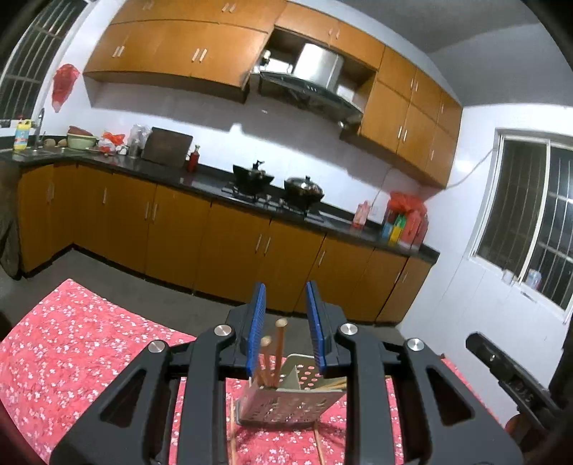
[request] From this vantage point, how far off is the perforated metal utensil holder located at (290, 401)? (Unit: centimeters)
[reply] 23 cm.
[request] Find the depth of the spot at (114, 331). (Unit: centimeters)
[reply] 30 cm.
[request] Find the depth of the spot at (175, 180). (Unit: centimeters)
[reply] 123 cm.
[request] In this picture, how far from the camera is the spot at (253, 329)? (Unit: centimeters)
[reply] 8 cm.
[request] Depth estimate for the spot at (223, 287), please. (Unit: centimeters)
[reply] 145 cm.
